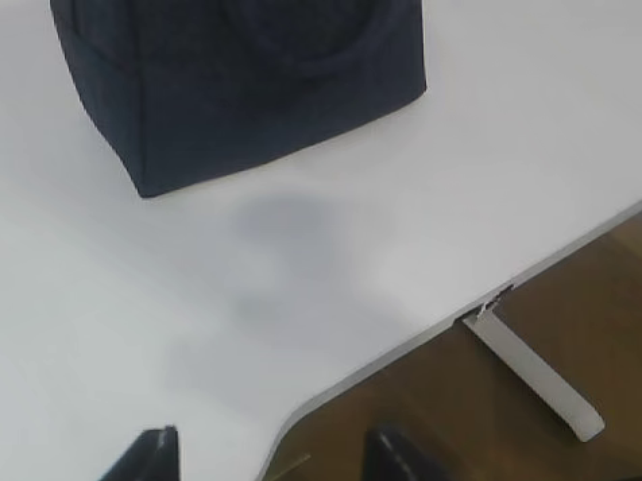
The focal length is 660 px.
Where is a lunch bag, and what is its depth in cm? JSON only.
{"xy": [234, 81], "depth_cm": 36.0}
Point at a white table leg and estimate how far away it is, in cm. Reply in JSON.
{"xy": [536, 379], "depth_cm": 76.1}
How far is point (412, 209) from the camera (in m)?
0.407
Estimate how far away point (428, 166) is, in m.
0.431
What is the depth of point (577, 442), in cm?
71.8
